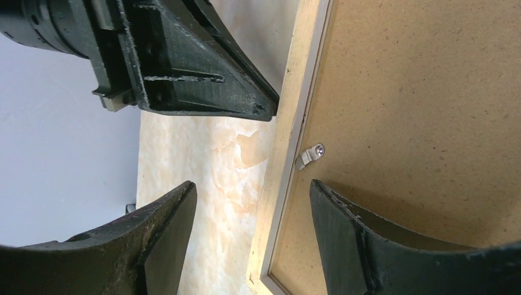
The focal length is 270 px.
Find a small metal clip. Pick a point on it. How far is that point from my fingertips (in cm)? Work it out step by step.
Where the fingertips would meet: pixel (253, 186), depth ≈ 14.9 cm
Small metal clip: pixel (313, 153), depth ≈ 15.1 cm
Ahead = object depth - fingertip depth = 15.1 - 14.9 = 0.2 cm
Right of the fingertips ≈ 3.4 cm
Down from the fingertips ≈ -1.8 cm
Straight-line distance = √(ahead² + right² + down²) = √(0.2² + 3.4² + (-1.8)²) = 3.9 cm
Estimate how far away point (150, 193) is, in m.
0.441
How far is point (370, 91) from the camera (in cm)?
12.3
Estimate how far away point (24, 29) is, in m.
0.170
